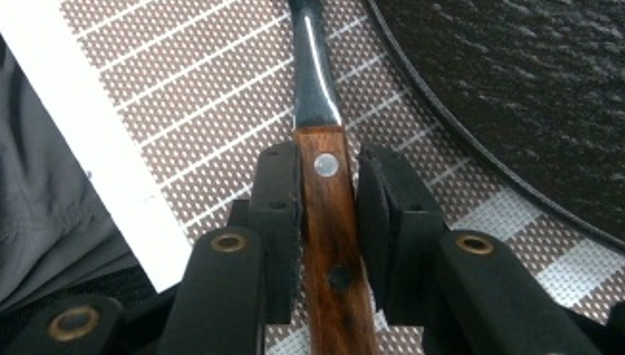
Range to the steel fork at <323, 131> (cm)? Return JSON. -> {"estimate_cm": 9.7}
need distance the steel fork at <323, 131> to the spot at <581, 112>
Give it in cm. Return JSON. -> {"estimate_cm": 6.6}
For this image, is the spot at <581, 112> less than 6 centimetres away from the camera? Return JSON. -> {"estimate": false}
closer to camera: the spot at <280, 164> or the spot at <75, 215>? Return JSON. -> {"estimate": "spot at <280, 164>"}
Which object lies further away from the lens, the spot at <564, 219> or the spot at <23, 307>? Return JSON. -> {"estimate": "spot at <23, 307>"}
